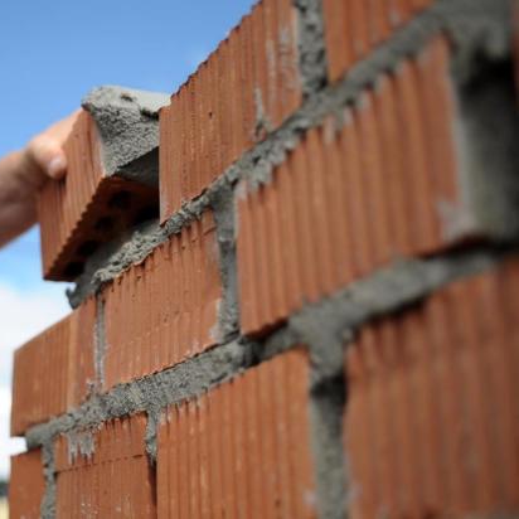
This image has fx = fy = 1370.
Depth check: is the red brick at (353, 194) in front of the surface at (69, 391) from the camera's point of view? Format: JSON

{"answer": true}

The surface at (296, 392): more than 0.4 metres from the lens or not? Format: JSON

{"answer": true}

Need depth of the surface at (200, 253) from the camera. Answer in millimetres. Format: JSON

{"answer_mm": 1056}

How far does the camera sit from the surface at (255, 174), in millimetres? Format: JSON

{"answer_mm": 977}

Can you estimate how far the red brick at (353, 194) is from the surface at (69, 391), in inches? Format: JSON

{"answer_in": 19.5}

